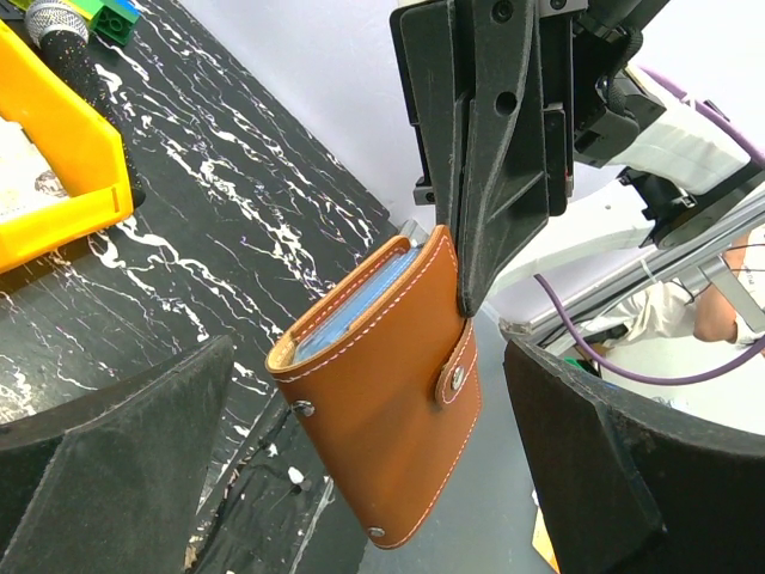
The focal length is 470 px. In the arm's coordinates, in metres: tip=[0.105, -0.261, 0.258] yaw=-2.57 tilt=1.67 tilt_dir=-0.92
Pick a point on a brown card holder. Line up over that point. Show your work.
Brown card holder: at (386, 403)
Spot straight below the gripper: (367, 348)
Error right in the picture ≈ 0.014 m
Error up in the picture ≈ -0.011 m
Picture right, in the arm's axes = (cos(yaw), sin(yaw)) = (cos(-2.57), sin(-2.57)) = (-0.841, -0.541)
Picture up, in the arm's axes = (-sin(yaw), cos(yaw)) = (0.541, -0.841)
Move = error right × picture right + error up × picture up = 0.014 × (-0.841, -0.541) + (-0.011) × (0.541, -0.841) = (-0.018, 0.002) m
New position = tip + move = (0.105, -0.261) + (-0.018, 0.002) = (0.087, -0.259) m
Length of the move = √((-0.018)² + 0.002²) = 0.018 m
Lined up before moving (within 0.02 m)? 0.018 < 0.02, so yes
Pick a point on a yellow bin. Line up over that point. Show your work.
Yellow bin: at (80, 146)
Spot straight below the gripper: (367, 348)
Error right in the picture ≈ -0.138 m
Error up in the picture ≈ 0.241 m
Picture right, in the arm's axes = (cos(yaw), sin(yaw)) = (cos(-2.57), sin(-2.57)) = (-0.841, -0.541)
Picture up, in the arm's axes = (-sin(yaw), cos(yaw)) = (0.541, -0.841)
Move = error right × picture right + error up × picture up = -0.138 × (-0.841, -0.541) + 0.241 × (0.541, -0.841) = (0.246, -0.128) m
New position = tip + move = (0.105, -0.261) + (0.246, -0.128) = (0.351, -0.389) m
Length of the move = √(0.246² + (-0.128)²) = 0.277 m
Lined up before moving (within 0.02 m)? 0.277 ≥ 0.02, so no
